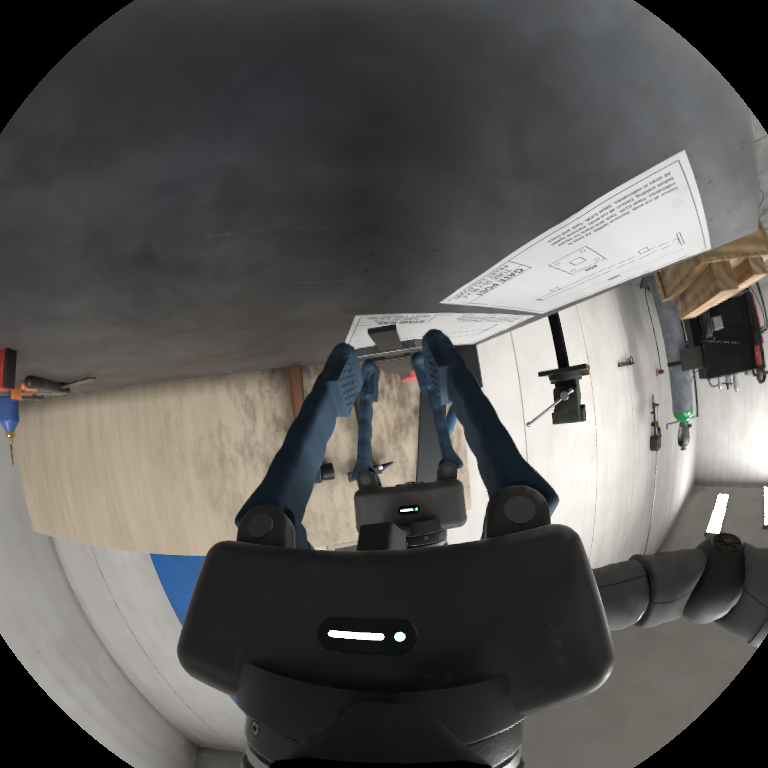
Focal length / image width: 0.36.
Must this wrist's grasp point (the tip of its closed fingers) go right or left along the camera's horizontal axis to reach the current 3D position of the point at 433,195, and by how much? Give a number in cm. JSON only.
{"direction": "right", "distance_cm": 2.4}

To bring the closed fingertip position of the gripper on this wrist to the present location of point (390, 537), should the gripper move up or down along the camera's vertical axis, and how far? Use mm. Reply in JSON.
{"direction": "down", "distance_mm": 107}

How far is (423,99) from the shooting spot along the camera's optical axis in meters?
0.066

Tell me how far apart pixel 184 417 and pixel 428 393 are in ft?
1.850

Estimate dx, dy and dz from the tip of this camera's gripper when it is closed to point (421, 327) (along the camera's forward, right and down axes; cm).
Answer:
(24.4, 5.4, -7.2)

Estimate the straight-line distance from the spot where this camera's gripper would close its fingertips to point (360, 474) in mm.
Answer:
126

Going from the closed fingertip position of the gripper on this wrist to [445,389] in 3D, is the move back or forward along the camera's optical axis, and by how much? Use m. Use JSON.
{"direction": "back", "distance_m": 0.034}

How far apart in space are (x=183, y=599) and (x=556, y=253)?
1.258 meters

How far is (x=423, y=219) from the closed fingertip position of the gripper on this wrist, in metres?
0.095

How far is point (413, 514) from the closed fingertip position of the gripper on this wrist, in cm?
13.7

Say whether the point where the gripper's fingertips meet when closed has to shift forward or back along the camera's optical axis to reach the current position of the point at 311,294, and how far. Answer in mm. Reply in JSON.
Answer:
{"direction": "forward", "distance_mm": 74}

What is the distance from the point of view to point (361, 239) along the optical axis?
171 mm

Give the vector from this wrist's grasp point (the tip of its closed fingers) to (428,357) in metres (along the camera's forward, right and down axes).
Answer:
(-0.018, 0.021, 0.000)

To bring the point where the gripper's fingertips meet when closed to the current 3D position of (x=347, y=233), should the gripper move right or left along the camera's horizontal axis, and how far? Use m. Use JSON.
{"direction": "left", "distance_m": 0.029}

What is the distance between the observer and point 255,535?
0.224ft

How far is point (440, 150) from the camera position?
0.096 meters

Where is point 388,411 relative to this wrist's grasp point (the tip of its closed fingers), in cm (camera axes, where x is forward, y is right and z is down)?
(48.3, 0.6, 8.1)

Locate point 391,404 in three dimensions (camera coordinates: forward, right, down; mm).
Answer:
(663, 18, 49)

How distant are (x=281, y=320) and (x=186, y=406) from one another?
41.7 centimetres

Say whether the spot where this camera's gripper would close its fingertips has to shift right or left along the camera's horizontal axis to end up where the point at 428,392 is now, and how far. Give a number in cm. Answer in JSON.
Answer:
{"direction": "right", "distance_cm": 4.0}
